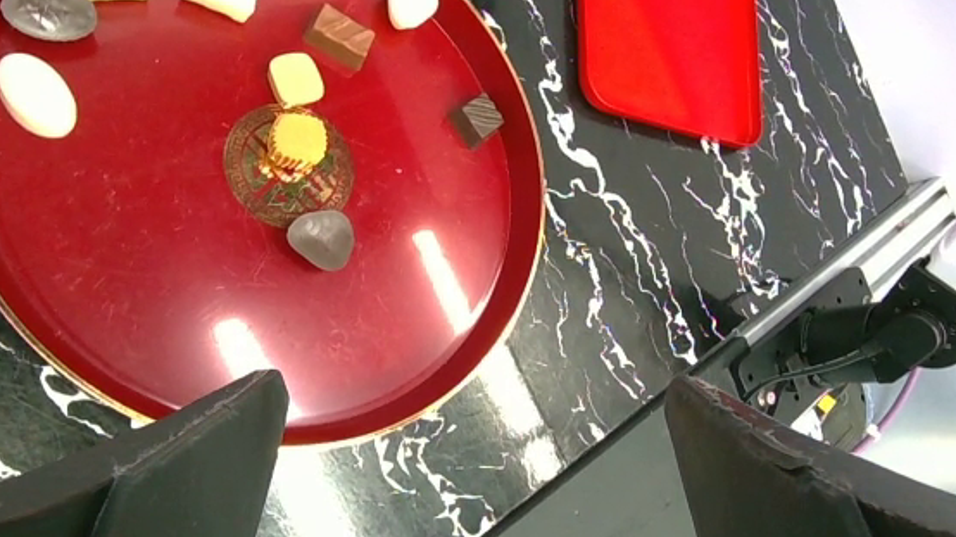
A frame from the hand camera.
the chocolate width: 3 cm
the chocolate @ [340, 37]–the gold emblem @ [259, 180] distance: 9 cm
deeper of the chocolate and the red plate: the chocolate
